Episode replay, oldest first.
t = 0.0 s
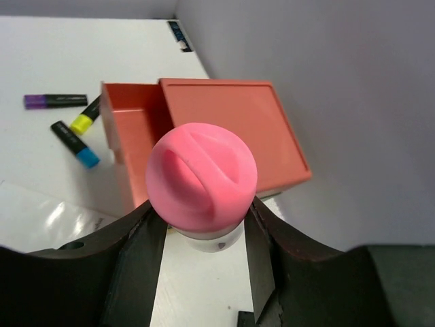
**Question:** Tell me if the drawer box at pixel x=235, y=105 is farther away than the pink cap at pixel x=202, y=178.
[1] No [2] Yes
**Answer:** 2

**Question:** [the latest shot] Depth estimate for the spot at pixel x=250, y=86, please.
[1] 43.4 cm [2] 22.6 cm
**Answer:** 1

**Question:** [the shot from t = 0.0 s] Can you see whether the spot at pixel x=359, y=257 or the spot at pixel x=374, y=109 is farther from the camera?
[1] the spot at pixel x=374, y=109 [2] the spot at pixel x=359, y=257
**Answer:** 1

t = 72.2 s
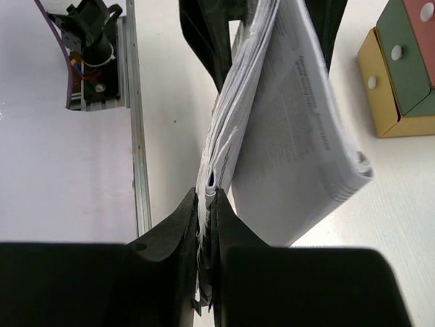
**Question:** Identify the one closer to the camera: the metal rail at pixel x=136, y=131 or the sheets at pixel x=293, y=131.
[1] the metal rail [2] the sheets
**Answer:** 2

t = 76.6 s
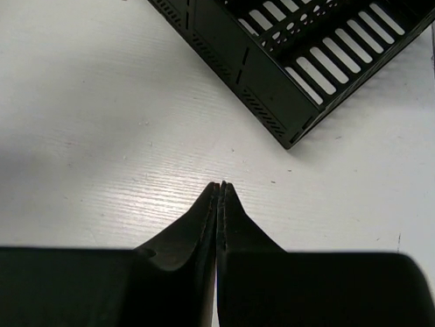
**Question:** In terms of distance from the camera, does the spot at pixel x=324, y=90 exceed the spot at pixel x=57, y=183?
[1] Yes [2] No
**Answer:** 1

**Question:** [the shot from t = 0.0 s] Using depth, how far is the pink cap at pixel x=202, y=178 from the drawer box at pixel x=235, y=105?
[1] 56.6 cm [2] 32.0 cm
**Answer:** 2

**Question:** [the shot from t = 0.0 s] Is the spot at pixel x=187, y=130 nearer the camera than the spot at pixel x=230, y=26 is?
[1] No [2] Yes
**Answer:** 2

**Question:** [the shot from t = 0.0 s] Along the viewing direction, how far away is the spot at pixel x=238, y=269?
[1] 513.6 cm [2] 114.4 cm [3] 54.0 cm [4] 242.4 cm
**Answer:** 3

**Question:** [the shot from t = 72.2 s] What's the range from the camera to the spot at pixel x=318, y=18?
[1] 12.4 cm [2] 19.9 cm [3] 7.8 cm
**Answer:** 2

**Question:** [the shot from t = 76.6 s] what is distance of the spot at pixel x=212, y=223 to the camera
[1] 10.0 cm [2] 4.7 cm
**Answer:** 1

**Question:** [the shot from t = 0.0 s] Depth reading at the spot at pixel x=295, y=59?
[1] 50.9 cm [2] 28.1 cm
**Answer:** 1

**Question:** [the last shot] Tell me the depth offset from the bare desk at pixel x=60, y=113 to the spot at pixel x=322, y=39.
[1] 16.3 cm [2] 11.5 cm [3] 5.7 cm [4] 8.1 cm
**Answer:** 3

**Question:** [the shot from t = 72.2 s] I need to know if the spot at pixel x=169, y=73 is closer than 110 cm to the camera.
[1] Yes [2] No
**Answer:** 1

